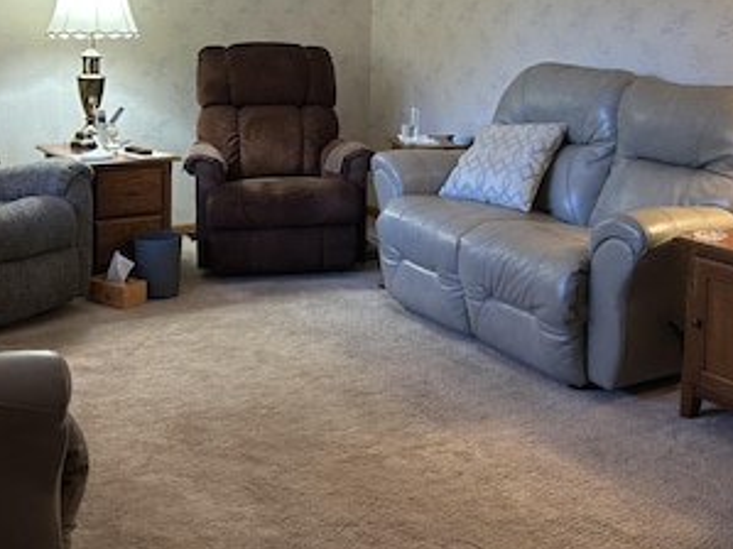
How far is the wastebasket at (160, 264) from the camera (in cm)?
476.6
